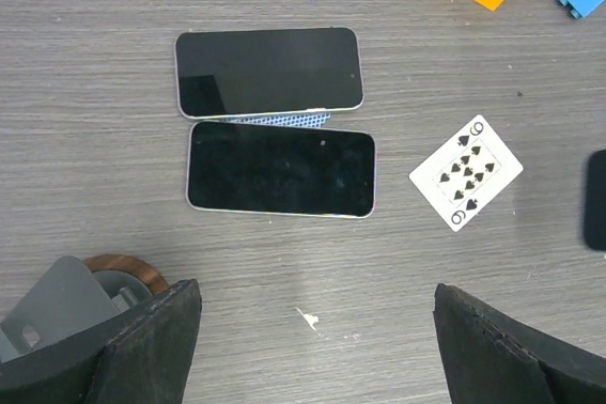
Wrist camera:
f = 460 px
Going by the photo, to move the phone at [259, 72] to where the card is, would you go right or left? Right.
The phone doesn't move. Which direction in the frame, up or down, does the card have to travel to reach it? Up.
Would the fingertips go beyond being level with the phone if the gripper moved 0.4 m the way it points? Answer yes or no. Yes.
